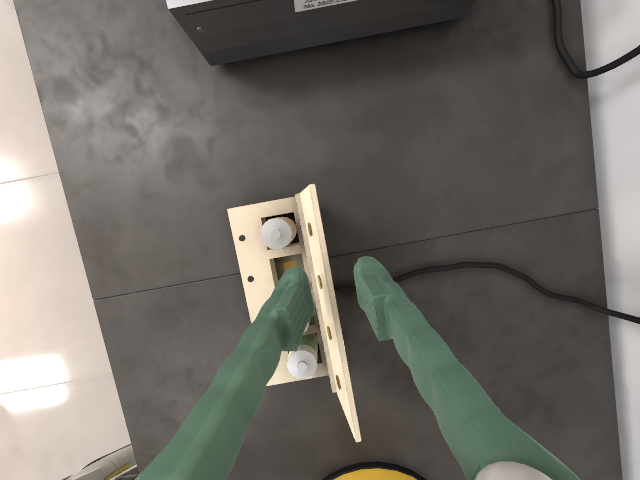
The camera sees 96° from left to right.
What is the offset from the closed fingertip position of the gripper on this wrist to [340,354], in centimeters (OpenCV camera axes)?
(0.5, 4.4, 0.9)

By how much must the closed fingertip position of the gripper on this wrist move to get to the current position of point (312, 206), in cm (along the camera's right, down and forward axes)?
(-1.3, -4.9, 0.0)

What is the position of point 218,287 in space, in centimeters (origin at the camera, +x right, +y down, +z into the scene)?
(-10.6, 4.9, 30.0)

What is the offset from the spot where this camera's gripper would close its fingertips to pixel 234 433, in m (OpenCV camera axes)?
(-0.036, 0.035, -0.080)

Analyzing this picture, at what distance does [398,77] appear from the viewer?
28.0 centimetres

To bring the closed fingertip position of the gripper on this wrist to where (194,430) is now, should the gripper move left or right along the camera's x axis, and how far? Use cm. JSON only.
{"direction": "left", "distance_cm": 4.5}

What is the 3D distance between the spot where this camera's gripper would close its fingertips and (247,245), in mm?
116

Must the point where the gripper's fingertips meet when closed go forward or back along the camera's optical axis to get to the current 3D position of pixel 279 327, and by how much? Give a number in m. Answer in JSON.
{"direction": "back", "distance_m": 0.036}

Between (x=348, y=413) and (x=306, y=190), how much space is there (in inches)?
6.03

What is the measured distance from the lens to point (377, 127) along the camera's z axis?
0.934 feet

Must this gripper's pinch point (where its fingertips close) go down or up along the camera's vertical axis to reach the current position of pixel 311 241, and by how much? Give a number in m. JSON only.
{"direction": "up", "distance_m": 0.027}

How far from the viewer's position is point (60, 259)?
110.5 cm

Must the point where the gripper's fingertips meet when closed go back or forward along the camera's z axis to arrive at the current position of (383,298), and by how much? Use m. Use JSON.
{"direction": "back", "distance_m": 0.042}

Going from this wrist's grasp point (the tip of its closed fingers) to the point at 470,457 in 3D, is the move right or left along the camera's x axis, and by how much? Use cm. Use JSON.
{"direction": "right", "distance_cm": 2.9}

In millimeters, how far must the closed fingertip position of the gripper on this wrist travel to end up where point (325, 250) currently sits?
23

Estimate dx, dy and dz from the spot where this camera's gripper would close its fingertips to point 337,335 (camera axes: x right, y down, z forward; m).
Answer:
(0.003, 0.032, 0.008)

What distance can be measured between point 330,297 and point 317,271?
35 mm

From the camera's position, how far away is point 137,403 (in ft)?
1.02

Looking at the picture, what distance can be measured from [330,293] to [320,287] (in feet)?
0.08

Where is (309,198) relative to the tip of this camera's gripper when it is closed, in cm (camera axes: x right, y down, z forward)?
(-1.5, -5.4, 0.6)
